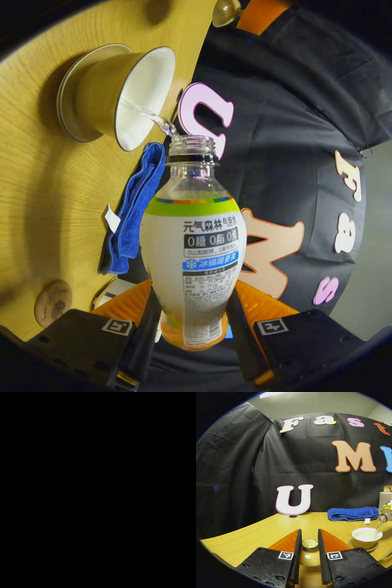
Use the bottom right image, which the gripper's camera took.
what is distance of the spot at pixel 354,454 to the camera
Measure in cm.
53.2 cm.

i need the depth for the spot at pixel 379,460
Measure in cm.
43.7 cm.

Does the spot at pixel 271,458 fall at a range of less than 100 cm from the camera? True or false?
True.

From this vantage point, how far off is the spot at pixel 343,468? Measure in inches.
23.0 in.

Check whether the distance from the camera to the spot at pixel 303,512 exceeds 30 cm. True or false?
True.

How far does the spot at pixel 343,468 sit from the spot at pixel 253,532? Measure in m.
0.744 m.

